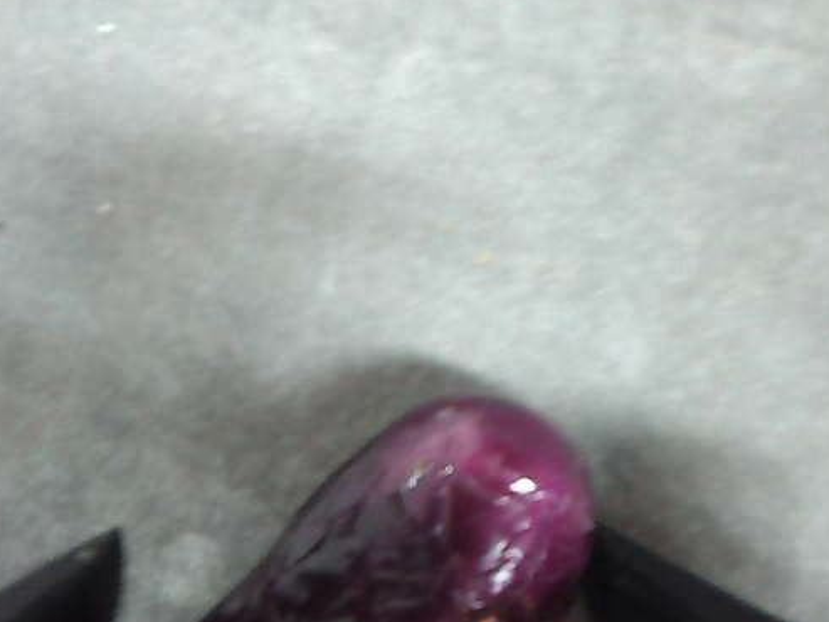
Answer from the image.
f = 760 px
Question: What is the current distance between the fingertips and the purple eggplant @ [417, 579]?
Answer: That's about 2.6 centimetres.

